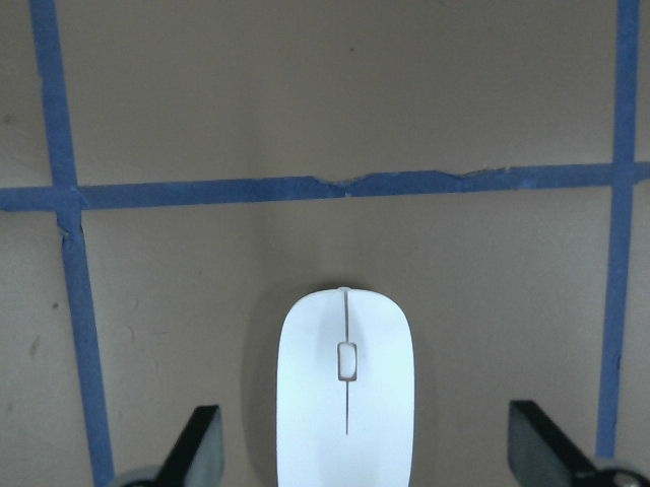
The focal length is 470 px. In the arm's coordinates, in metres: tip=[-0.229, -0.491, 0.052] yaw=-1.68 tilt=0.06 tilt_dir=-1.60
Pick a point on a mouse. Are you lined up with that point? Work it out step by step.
Mouse: pixel (346, 369)
Where the gripper would land: (350, 374)
Gap right in the picture: about -0.001 m
Gap up in the picture: about 0.002 m
Picture right, in the arm's axes = (cos(yaw), sin(yaw)) = (cos(-1.68), sin(-1.68)) = (-0.109, -0.994)
Picture up, in the arm's axes = (-sin(yaw), cos(yaw)) = (0.994, -0.109)
Move = gap right * picture right + gap up * picture up = -0.001 * (-0.109, -0.994) + 0.002 * (0.994, -0.109) = (0.002, 0.001) m
Goal = tip + move = (-0.229, -0.491) + (0.002, 0.001) = (-0.227, -0.490) m
Distance to move = sqrt(0.002^2 + 0.001^2) = 0.002 m
Lined up (within 0.02 m)? 0.002 < 0.02, so yes
